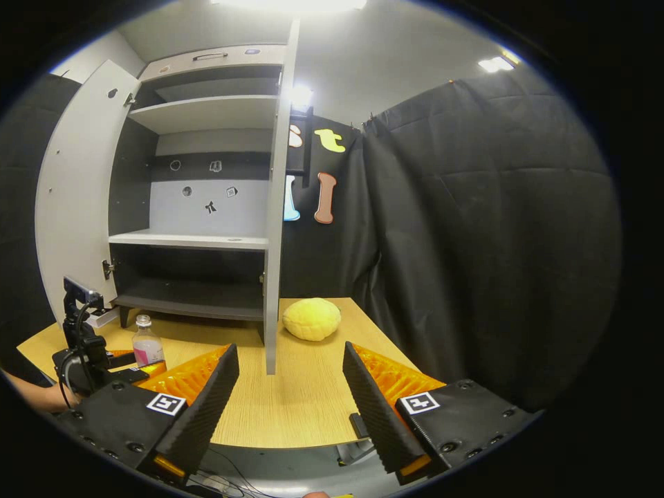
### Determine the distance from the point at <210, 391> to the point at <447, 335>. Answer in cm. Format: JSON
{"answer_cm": 105.1}

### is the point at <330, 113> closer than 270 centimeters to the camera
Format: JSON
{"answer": true}

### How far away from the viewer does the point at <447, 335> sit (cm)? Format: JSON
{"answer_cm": 85.2}

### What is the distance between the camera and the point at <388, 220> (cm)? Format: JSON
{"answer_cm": 124.1}

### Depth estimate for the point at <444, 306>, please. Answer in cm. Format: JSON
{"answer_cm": 90.1}

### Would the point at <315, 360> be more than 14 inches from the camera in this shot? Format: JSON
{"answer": true}

